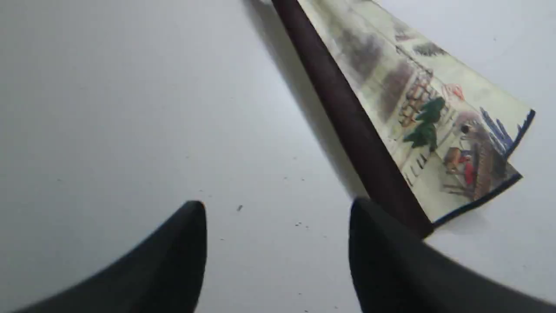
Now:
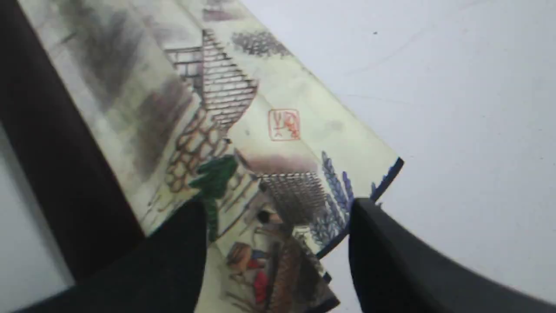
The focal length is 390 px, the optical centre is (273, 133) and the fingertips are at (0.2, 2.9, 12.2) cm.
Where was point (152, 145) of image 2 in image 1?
[390, 101]
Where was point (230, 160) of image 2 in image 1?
[441, 99]
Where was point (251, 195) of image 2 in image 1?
[456, 118]
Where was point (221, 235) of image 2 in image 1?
[439, 146]
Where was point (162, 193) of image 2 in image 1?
[396, 128]
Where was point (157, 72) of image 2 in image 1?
[393, 59]
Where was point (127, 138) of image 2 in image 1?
[373, 101]
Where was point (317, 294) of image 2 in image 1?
[507, 172]
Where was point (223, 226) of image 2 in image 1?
[439, 139]
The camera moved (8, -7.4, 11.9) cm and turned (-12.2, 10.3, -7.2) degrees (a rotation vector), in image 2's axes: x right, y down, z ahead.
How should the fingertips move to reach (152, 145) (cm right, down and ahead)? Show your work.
In image 1: (390, 101)
Lens distortion: small
Corrected for the turn = (390, 101) rotated by (12.2, -10.3, 7.2) degrees = (328, 28)
Parallax in x = 328 − 152 = 176 px
Pixels from centre = 328 − 273 = 55 px
Depth = (focal length × move right − pixels from centre × move ahead) / parallax = (390 × 8 − 55 × 11.9) / 176 = (3120 − 654.5) / 176 = 2465.5 / 176 = 14.0 cm
Right of the camera = (x − centre x) × depth / focal length = (152 − 273) × 14.0 / 390 = -4.3 cm
Down from the camera = (y − centre y) × depth / focal length = (145 − 133) × 14.0 / 390 = 0.4 cm
From the fingertips = (right, down, depth) − fingertips = (-4.3, 0.4, 14.0) − (0.2, 2.9, 12.2) = (-4.5, -2.5, 1.8) cm
Between the fingers? no
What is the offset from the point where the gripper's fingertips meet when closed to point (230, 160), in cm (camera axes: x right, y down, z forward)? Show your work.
In image 1: (441, 99)
Lens distortion: small
Corrected for the turn = (441, 99) rotated by (12.2, -10.3, 7.2) degrees = (375, 34)
Parallax in x = 375 − 230 = 145 px
Pixels from centre = 375 − 273 = 102 px
Depth = (focal length × move right − pixels from centre × move ahead) / parallax = (390 × 8 − 102 × 11.9) / 145 = (3120 − 1213.8) / 145 = 1906.2 / 145 = 13.1 cm
Right of the camera = (x − centre x) × depth / focal length = (230 − 273) × 13.1 / 390 = -1.4 cm
Down from the camera = (y − centre y) × depth / focal length = (160 − 133) × 13.1 / 390 = 0.9 cm
From the fingertips = (right, down, depth) − fingertips = (-1.4, 0.9, 13.1) − (0.2, 2.9, 12.2) = (-1.6, -2.0, 0.9) cm
Between the fingers? no
